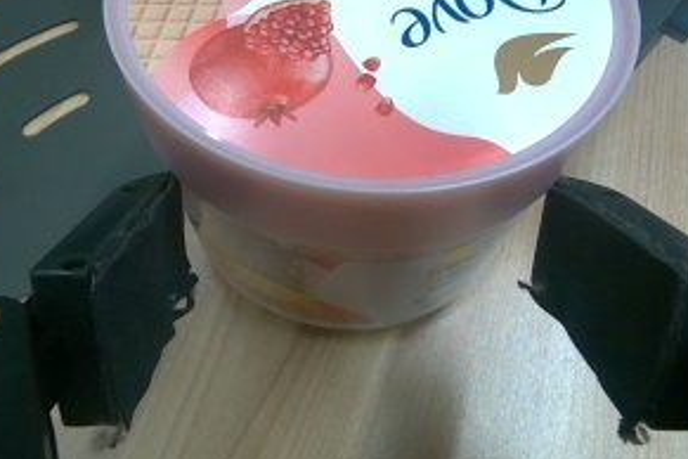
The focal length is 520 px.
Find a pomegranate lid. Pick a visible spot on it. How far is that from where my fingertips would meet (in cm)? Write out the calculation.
Where the fingertips would meet: at (358, 223), depth ≈ 11.4 cm
Pomegranate lid: at (412, 53), depth ≈ 7.5 cm
Forward = object depth - fingertip depth = 7.5 - 11.4 = -3.9 cm
Right of the fingertips ≈ 0.5 cm
Down from the fingertips ≈ -2.7 cm
Distance = sqrt(forward^2 + right^2 + down^2) = sqrt((-3.9)^2 + 0.5^2 + (-2.7)^2) = 4.8 cm
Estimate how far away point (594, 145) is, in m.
0.162
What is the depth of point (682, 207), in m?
0.149
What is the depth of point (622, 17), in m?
0.079
